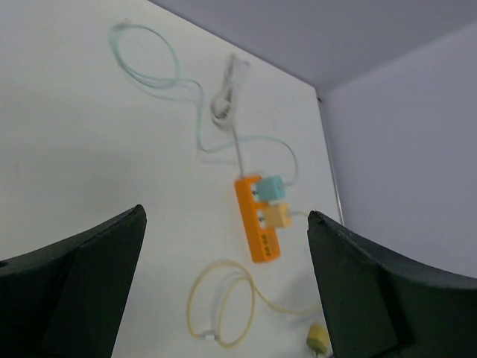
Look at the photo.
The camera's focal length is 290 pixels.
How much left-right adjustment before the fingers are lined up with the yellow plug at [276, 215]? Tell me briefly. 2.8 in right or so.
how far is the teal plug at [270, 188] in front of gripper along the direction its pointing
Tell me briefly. 9.5 in forward.
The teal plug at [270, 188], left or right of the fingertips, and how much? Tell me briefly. Just about 2.5 in right.
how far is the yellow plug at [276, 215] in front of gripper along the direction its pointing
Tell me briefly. Looks like 8.0 in.
